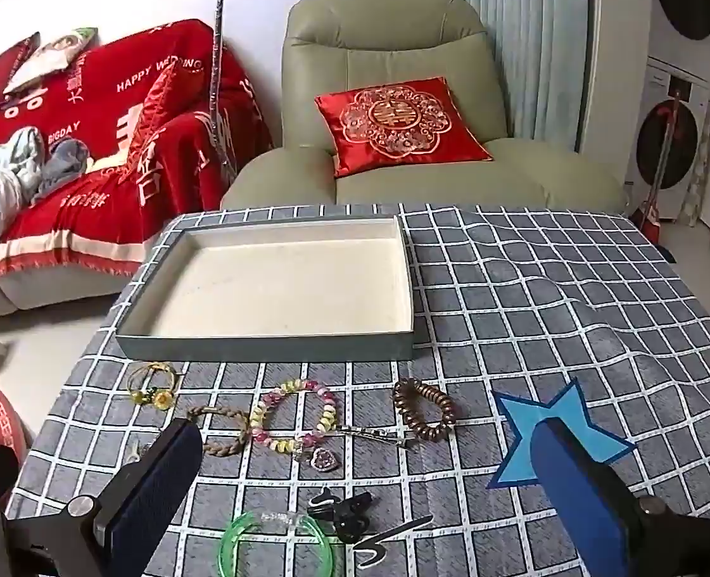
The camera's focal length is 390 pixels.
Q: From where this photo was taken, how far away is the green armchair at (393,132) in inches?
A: 38.5
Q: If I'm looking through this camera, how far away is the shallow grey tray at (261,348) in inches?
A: 13.1
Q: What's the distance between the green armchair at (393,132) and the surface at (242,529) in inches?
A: 38.2
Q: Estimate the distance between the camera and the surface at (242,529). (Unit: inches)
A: 8.7
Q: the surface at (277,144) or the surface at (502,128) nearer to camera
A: surface at (502,128)
